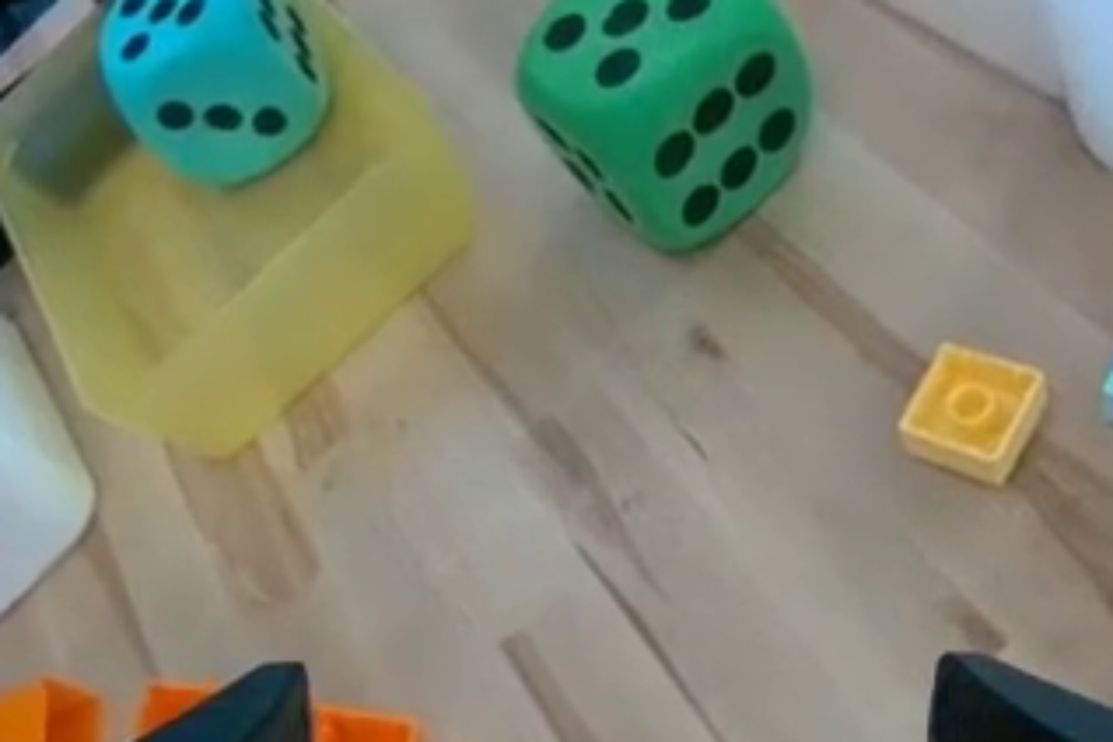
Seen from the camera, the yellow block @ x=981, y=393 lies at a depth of 34.4 cm.
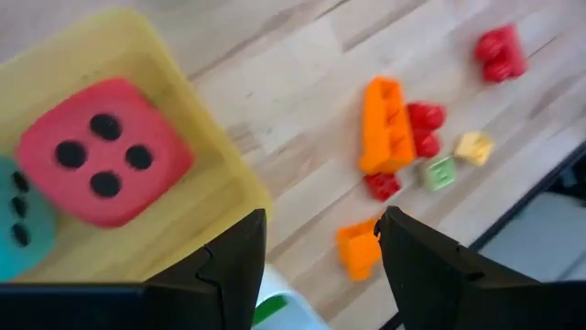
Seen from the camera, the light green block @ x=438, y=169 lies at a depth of 35.2 cm.
